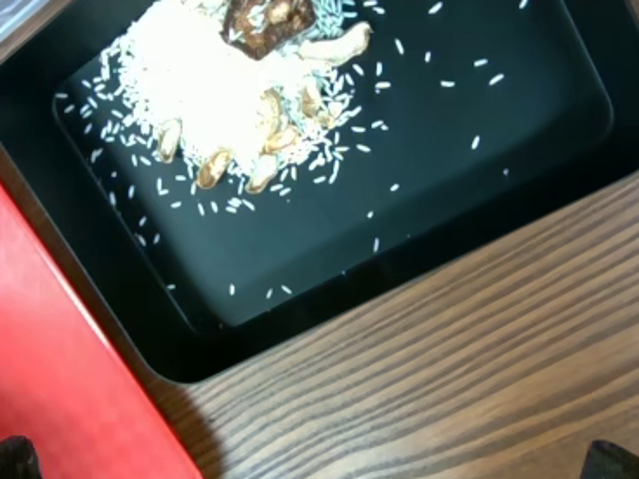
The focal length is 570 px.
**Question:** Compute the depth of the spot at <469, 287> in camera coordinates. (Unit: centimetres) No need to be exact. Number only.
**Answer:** 29

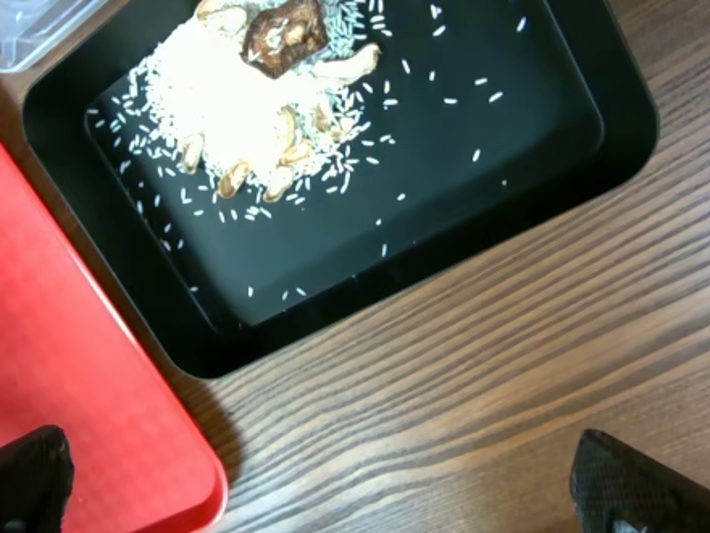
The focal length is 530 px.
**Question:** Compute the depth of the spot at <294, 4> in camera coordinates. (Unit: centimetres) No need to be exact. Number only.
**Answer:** 25

